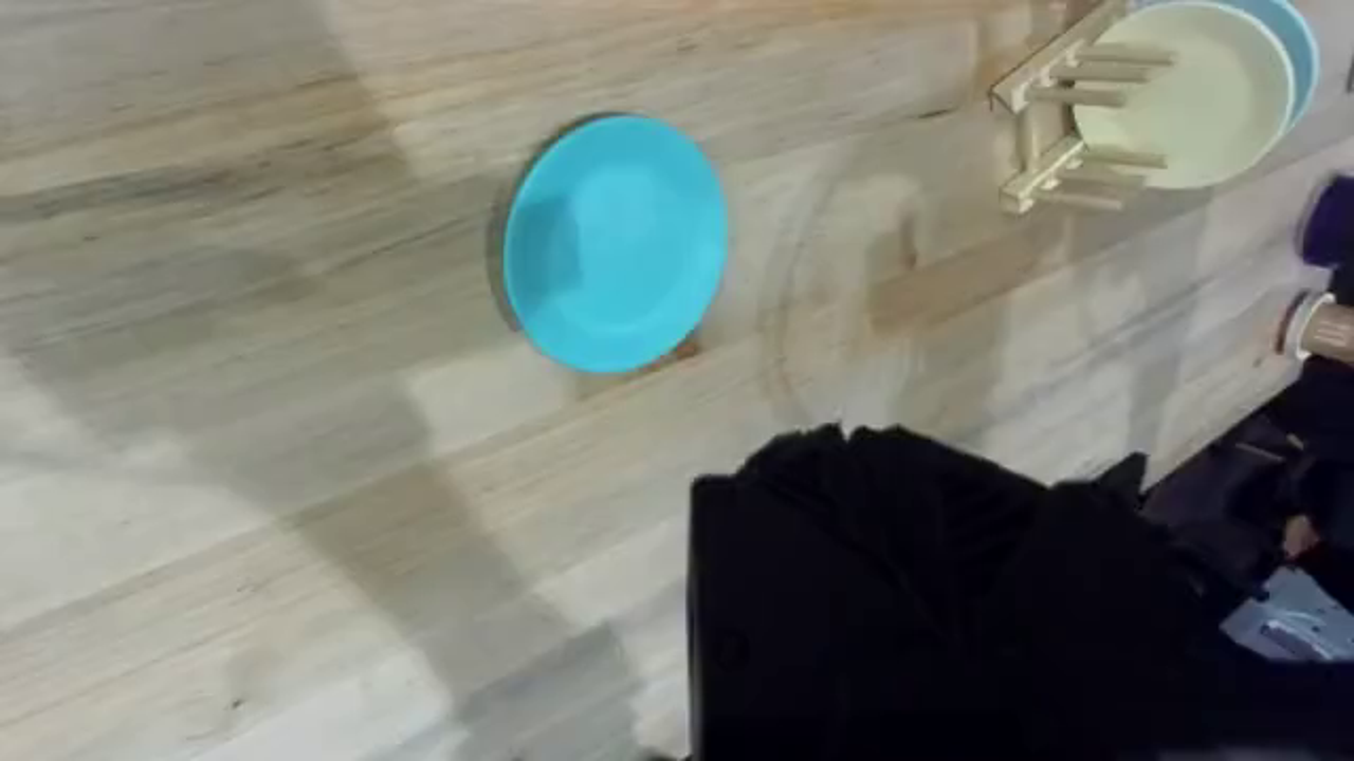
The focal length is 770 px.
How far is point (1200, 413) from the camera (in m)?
0.832
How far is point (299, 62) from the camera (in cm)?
25.9
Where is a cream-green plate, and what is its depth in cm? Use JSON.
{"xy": [1181, 94], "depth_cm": 44.8}
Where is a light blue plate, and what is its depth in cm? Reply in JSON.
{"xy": [1285, 39], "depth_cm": 41.7}
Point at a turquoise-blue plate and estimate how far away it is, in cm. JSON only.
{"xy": [614, 239], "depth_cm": 34.6}
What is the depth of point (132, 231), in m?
0.249
